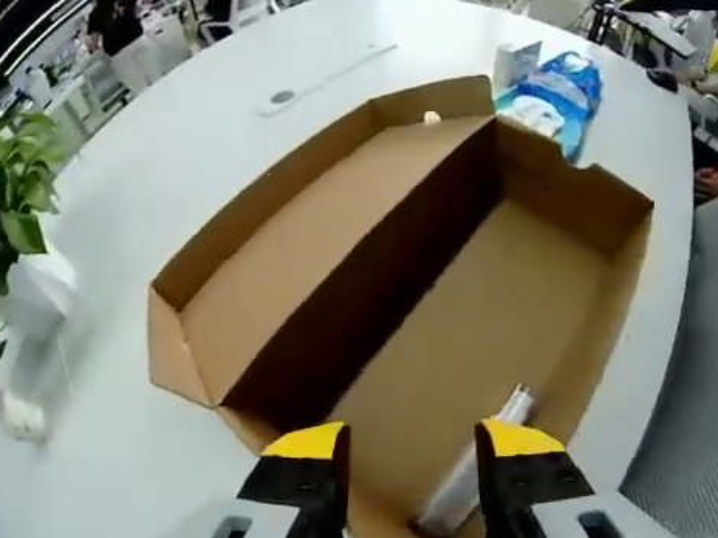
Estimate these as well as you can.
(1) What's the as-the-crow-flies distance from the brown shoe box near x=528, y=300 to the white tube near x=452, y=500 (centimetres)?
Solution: About 16.7 cm apart.
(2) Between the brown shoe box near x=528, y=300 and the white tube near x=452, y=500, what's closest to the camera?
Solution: The white tube, I think.
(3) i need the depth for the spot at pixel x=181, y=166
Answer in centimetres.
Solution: I'd estimate 41.4 cm.
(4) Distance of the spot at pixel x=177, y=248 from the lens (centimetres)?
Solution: About 33.4 cm from the camera.
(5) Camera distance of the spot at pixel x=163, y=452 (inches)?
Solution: It's roughly 8.9 in from the lens.
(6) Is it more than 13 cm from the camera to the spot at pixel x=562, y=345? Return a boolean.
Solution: True
